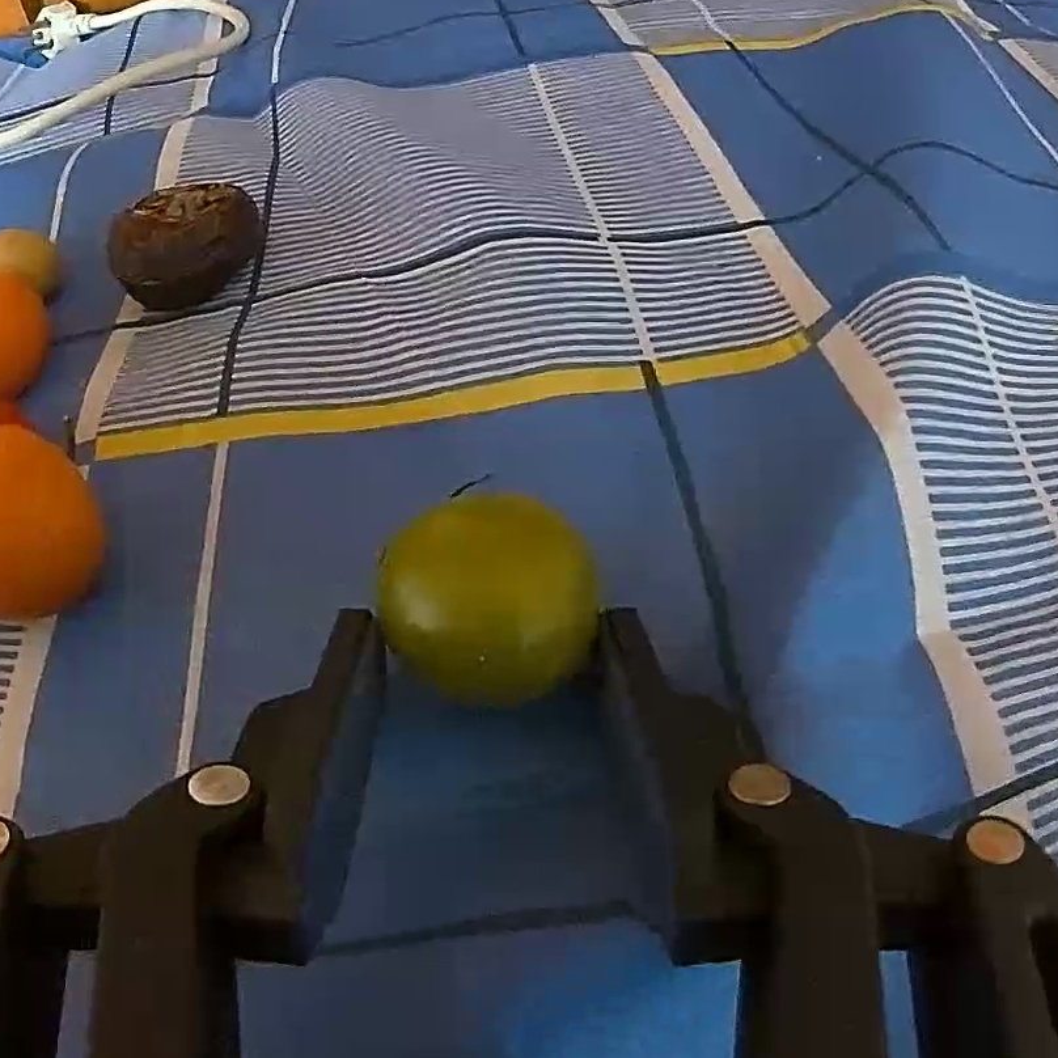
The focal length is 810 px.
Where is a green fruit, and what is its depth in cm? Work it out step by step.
Pixel: (491, 580)
Endpoints: (377, 594), (599, 604)
Span in pixels = sqrt((599 - 377)^2 + (604 - 594)^2) = 222 px
True span: about 3.2 cm
Distance = focal length * true span / span in pixels = 810 * 3.2 / 222 = 11.7 cm
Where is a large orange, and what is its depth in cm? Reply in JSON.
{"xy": [12, 521], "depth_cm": 12.7}
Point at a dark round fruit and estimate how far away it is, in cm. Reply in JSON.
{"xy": [186, 237], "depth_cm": 19.8}
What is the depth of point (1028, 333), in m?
0.162
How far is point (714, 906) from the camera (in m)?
0.065
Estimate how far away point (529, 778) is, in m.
0.112
